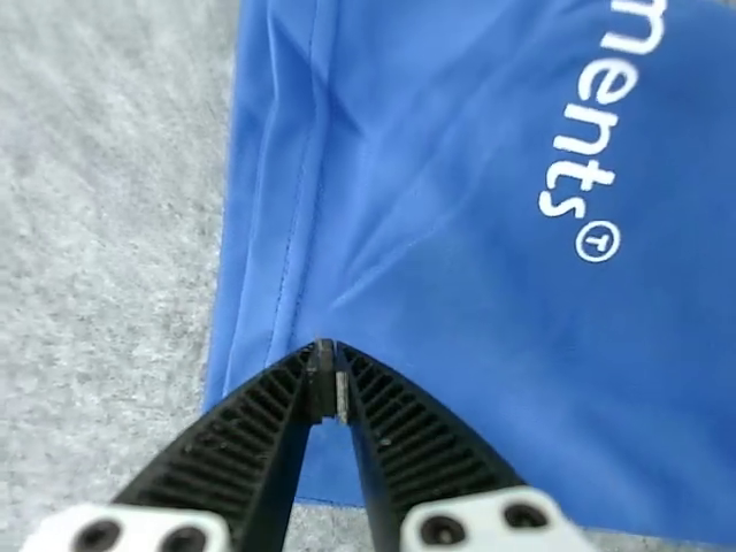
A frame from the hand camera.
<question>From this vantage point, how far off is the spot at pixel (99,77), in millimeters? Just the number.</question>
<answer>140</answer>
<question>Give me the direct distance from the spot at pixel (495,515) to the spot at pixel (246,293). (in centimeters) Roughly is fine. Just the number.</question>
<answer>9</answer>
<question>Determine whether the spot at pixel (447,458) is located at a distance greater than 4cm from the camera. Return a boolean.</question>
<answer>True</answer>
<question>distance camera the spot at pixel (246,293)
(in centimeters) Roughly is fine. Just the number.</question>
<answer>15</answer>
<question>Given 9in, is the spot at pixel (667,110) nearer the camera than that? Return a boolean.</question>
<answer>True</answer>
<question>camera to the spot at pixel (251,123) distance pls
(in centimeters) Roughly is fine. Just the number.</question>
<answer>14</answer>
